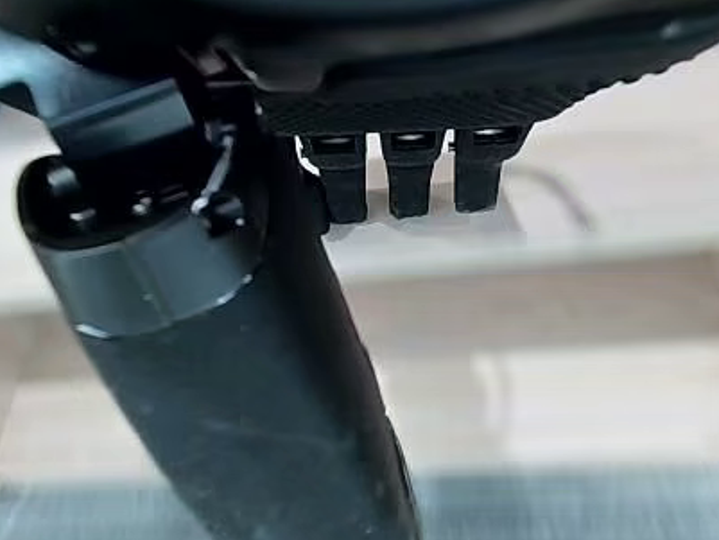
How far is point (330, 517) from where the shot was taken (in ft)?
0.328

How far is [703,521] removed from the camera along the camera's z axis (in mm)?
522

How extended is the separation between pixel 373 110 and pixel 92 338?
0.148 feet

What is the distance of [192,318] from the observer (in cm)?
6.7

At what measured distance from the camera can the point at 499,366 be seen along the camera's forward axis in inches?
22.33

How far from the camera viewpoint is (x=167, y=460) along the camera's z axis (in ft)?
0.275

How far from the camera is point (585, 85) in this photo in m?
0.064

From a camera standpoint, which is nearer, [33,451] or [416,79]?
[416,79]

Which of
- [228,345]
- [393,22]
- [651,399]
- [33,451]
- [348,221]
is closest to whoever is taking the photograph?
[393,22]

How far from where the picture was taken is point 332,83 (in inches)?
2.39

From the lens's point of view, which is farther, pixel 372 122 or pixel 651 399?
pixel 651 399

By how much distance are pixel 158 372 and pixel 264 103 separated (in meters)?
0.037

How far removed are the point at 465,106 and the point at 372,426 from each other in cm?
5.8

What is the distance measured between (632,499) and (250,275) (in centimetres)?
60.1

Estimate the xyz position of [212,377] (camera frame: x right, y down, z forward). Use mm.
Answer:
(-20, 15, 73)

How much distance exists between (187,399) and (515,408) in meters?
0.521

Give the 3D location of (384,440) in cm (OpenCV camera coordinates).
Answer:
(0.5, 3.3, 10.3)

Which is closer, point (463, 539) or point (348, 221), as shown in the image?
point (348, 221)

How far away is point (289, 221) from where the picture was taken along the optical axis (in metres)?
0.074

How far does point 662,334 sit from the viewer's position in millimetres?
548

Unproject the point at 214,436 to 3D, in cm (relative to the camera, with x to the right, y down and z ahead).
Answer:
(-2.2, 2.5, 8.1)

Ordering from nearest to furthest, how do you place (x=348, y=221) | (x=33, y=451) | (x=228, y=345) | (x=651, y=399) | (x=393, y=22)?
(x=393, y=22)
(x=228, y=345)
(x=348, y=221)
(x=651, y=399)
(x=33, y=451)

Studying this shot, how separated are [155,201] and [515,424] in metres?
0.536
